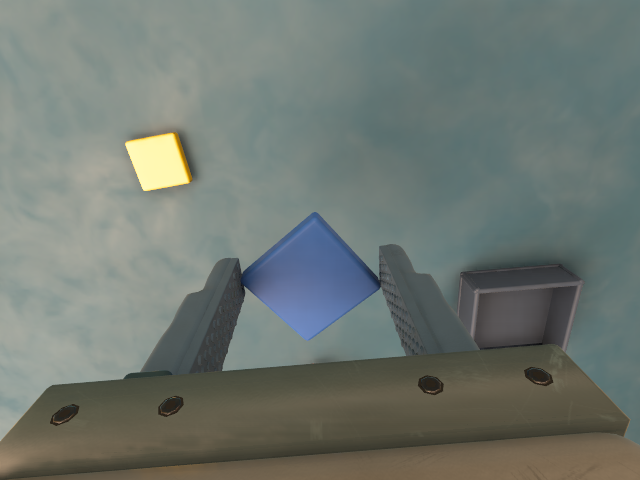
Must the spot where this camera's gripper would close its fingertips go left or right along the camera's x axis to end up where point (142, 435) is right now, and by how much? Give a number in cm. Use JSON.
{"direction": "left", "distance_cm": 2.7}

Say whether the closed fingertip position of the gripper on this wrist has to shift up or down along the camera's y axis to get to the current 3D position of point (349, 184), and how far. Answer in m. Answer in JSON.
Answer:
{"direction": "up", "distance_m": 0.054}

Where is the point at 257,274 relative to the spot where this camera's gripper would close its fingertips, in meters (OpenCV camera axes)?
(-0.023, 0.001, -0.011)

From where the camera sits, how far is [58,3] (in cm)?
20.2

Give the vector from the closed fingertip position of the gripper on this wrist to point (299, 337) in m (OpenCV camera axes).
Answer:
(-0.013, 0.070, 0.139)

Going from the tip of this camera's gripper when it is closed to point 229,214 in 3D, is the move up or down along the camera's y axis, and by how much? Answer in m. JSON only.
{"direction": "up", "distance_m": 0.033}

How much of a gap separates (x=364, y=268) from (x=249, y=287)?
0.052 metres

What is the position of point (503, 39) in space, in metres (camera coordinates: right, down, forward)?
(0.114, -0.124, 0.216)

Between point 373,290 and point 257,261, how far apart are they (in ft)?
0.176

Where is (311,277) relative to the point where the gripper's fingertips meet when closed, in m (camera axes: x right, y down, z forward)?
(0.001, 0.002, -0.010)

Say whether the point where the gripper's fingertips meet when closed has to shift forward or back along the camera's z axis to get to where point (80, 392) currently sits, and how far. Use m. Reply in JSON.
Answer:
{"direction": "back", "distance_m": 0.091}

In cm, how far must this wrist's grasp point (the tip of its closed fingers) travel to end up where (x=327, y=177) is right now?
10.3

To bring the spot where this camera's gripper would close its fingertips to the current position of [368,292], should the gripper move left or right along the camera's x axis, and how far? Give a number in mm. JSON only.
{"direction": "right", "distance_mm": 26}

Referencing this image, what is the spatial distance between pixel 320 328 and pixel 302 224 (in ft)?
0.170

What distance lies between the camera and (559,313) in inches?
11.00

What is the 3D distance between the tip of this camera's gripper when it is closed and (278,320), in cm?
14.5

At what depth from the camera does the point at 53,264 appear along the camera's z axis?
268 millimetres

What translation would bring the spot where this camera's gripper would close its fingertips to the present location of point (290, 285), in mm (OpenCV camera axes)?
(-9, 6, -9)

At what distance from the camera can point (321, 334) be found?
0.301 m

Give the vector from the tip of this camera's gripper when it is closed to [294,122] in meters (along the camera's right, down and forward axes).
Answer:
(-0.013, -0.092, 0.069)
